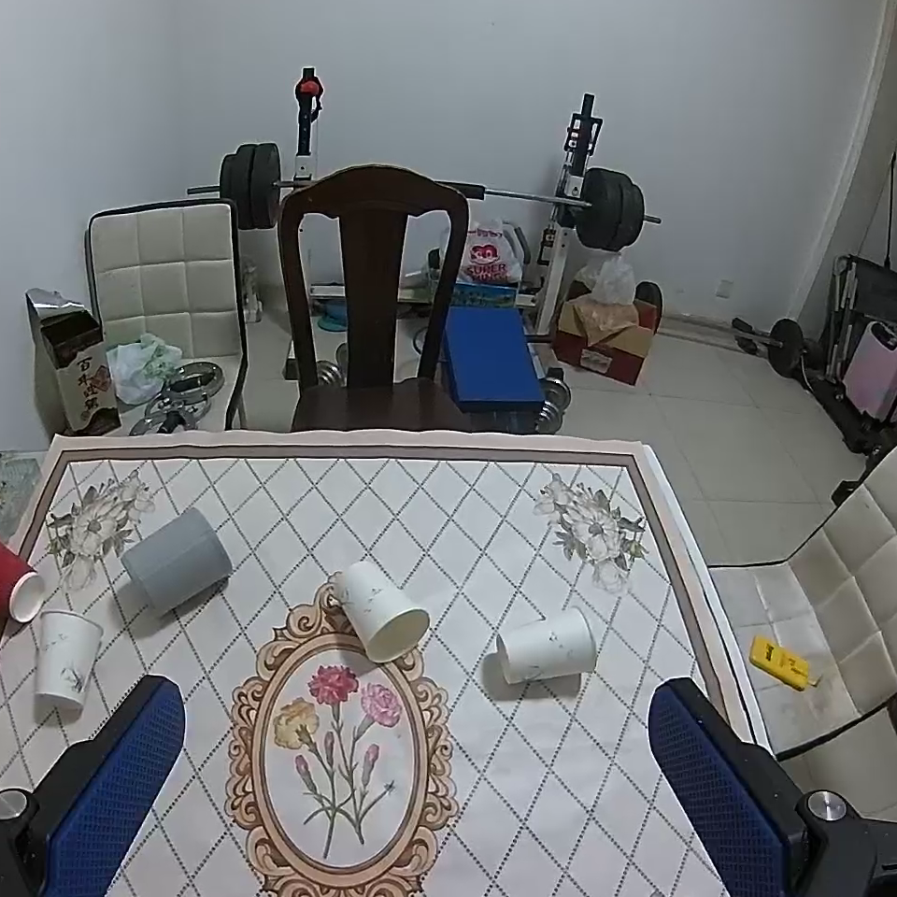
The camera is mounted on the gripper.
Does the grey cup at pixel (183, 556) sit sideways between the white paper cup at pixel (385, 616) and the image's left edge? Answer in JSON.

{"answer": "yes"}

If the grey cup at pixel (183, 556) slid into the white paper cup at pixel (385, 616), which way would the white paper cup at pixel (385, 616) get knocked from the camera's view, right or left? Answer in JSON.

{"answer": "right"}

